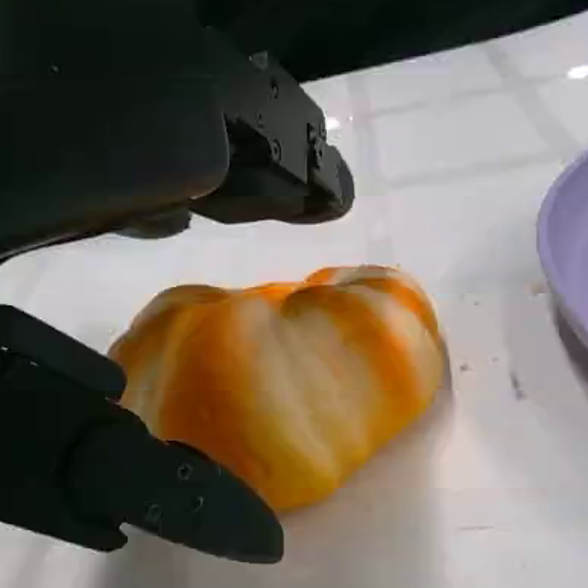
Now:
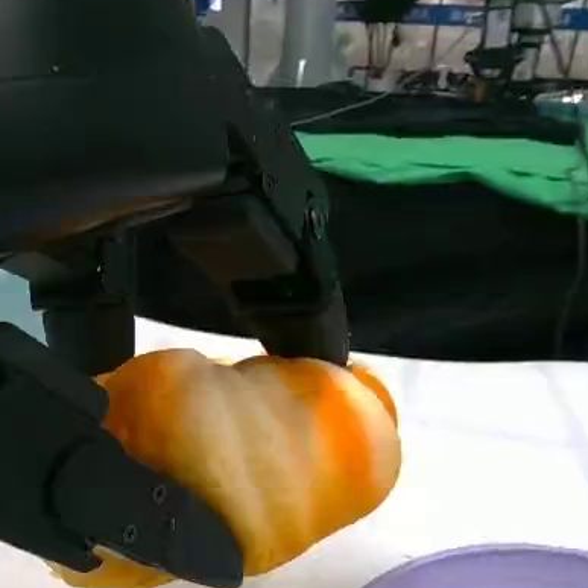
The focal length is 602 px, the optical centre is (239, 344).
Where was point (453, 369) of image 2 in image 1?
[539, 38]
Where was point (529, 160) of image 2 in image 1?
out of view
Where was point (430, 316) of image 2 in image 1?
[480, 23]
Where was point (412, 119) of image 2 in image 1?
out of view
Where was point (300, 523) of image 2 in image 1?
moved
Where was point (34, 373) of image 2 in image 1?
on the gripper
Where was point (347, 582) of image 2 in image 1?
[528, 215]
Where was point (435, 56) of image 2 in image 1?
out of view
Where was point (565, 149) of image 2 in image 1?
out of view
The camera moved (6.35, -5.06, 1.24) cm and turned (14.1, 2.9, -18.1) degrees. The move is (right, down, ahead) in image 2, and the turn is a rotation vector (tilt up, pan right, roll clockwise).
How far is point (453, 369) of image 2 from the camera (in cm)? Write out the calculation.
Match in image 1: (539, 38)
Lens distortion: too large to triangulate
Depth: about 40.7 cm
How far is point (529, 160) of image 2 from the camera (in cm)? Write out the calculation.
Match in image 1: out of view, so can't triangulate
Depth: about 62.8 cm
